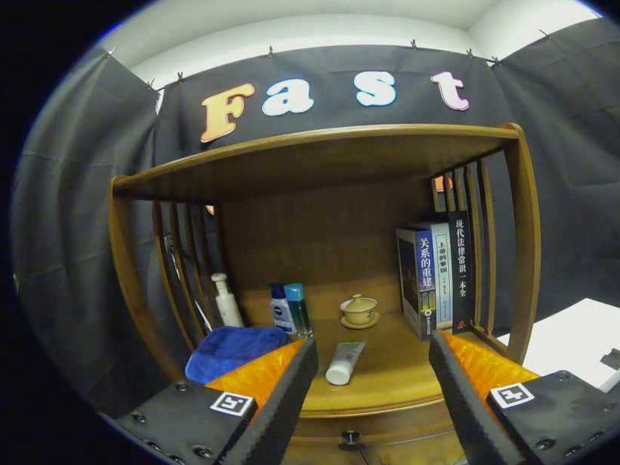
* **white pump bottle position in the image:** 226,301
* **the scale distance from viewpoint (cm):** Scale not visible.
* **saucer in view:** True.
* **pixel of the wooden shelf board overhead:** 325,157
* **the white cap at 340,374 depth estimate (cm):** 30
